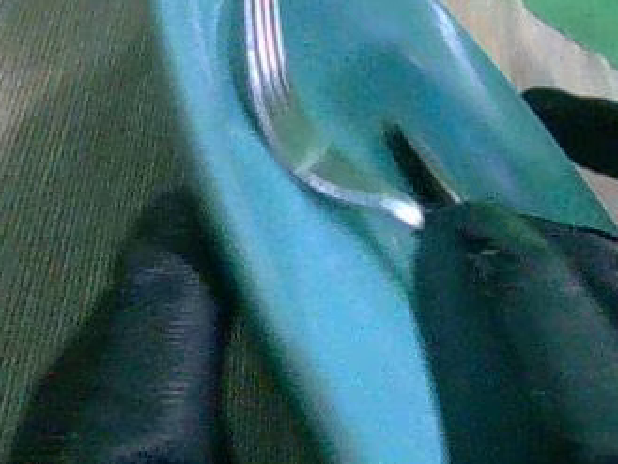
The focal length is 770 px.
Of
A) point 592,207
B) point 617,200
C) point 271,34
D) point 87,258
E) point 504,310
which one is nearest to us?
point 504,310

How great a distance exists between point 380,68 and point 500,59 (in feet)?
0.35

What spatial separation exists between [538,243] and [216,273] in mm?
34

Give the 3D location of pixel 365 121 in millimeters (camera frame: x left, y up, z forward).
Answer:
(-16, 33, 223)

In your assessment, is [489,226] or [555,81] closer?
[489,226]

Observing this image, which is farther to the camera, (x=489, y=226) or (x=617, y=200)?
(x=617, y=200)

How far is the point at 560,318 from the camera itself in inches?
2.80

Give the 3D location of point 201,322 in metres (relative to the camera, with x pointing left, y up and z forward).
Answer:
(0.010, -0.008, 0.071)

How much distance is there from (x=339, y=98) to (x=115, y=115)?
0.07 meters

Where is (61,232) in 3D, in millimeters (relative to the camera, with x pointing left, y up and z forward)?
(48, 0, 145)

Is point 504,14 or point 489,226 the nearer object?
point 489,226

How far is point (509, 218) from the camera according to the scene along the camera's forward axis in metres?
0.09

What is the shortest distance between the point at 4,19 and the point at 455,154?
14.1 centimetres

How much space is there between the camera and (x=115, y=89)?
0.560ft

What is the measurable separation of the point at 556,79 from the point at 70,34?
253 millimetres

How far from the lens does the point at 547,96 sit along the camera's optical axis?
0.950 ft

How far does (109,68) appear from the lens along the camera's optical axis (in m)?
0.17

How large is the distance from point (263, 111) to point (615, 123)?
0.17 meters

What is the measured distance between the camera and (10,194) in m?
0.14

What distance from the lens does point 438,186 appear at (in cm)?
21.7

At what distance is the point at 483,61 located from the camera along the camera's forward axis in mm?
262

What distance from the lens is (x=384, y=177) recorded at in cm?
20.5

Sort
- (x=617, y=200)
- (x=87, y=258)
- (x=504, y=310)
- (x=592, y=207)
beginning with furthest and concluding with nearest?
(x=617, y=200), (x=592, y=207), (x=87, y=258), (x=504, y=310)
